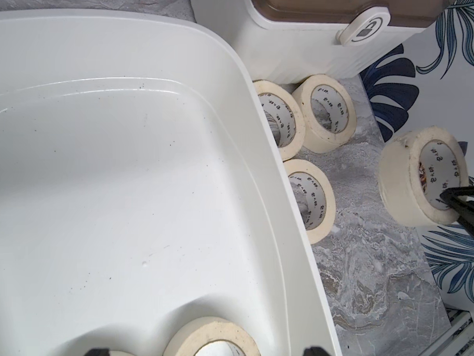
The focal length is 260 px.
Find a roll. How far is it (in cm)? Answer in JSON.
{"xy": [411, 202], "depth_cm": 32.2}
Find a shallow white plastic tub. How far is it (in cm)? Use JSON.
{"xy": [91, 210], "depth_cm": 30.0}
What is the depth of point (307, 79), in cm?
42.0
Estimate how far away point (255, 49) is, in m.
0.319
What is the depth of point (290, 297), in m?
0.321
